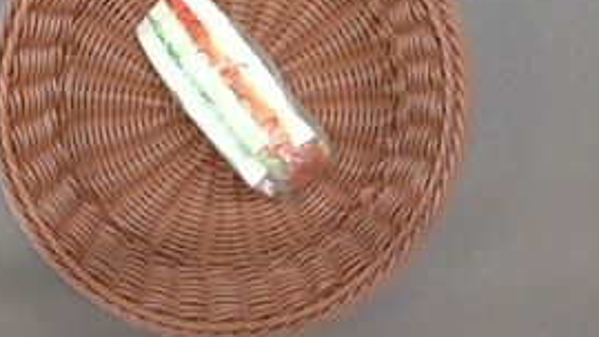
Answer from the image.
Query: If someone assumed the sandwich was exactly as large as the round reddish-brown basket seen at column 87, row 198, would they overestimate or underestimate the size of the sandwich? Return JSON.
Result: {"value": "overestimate"}
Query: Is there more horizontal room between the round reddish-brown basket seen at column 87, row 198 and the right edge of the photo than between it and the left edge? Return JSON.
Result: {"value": "yes"}
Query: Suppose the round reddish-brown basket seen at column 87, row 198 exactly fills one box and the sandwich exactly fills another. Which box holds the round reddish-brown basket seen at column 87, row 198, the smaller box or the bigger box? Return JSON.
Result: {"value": "the bigger box"}
